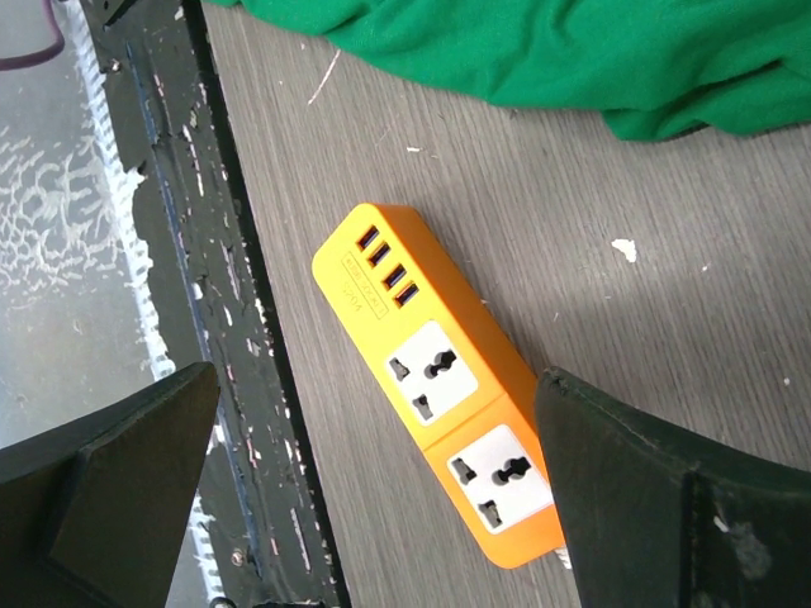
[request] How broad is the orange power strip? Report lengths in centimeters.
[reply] 5.5 cm
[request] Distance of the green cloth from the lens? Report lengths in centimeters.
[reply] 15.1 cm
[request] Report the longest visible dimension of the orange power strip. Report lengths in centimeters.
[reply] 15.6 cm
